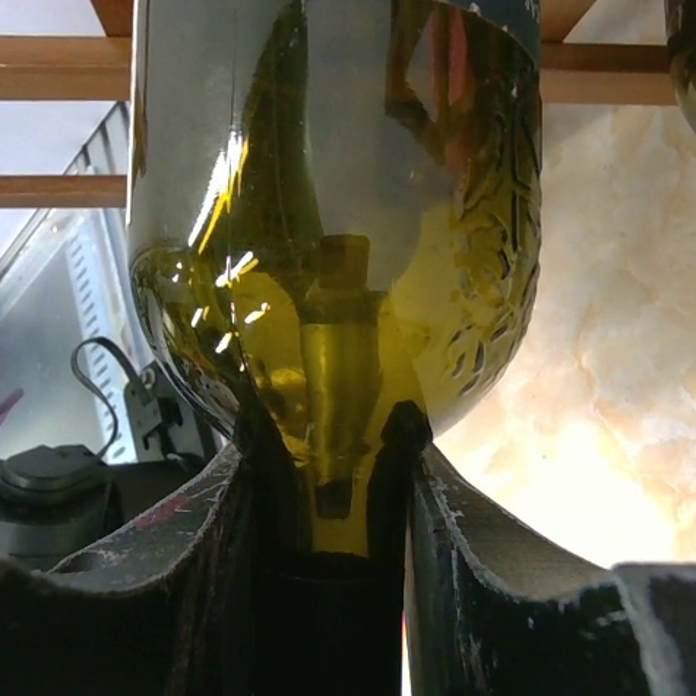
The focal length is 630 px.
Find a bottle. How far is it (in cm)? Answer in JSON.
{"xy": [334, 168], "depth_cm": 9.6}
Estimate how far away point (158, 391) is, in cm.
41.7
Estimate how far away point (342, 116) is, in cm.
9.6
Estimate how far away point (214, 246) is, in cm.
9.9
